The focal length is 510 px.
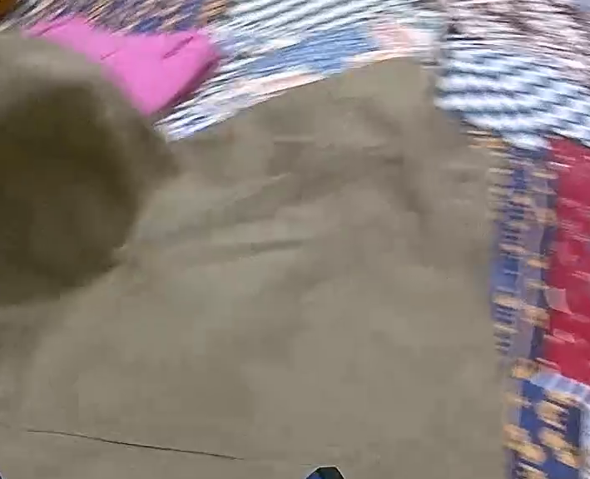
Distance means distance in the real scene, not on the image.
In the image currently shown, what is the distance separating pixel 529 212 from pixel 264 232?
17.5 cm

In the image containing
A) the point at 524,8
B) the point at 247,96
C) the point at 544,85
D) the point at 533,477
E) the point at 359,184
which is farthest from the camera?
the point at 524,8

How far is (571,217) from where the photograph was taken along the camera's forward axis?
11.95 inches

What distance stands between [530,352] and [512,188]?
10.3 centimetres

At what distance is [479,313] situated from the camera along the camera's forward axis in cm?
22.1

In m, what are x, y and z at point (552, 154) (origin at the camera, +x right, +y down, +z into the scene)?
(0.192, -0.070, 0.342)

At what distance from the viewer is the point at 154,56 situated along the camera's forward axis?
0.427 metres

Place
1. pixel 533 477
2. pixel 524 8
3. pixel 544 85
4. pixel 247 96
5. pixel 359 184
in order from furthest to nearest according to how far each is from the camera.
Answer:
1. pixel 524 8
2. pixel 544 85
3. pixel 247 96
4. pixel 359 184
5. pixel 533 477

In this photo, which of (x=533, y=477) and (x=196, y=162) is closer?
(x=533, y=477)

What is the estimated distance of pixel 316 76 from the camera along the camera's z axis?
1.141 feet

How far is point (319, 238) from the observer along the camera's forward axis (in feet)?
0.758

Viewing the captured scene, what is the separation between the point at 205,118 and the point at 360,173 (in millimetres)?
114

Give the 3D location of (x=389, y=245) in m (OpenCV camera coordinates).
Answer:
(0.043, 0.002, 0.233)

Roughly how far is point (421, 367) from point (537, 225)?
0.153 metres

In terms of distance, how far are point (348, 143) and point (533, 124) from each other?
18.3 cm

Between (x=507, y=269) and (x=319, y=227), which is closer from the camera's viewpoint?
(x=319, y=227)

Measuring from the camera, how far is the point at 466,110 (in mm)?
342

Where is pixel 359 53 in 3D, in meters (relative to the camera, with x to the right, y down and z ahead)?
(0.054, -0.140, 0.368)

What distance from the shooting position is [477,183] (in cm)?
26.2

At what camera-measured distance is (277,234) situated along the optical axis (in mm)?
230

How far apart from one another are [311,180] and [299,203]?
19mm

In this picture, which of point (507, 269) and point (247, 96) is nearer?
point (507, 269)

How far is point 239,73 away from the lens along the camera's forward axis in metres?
0.414
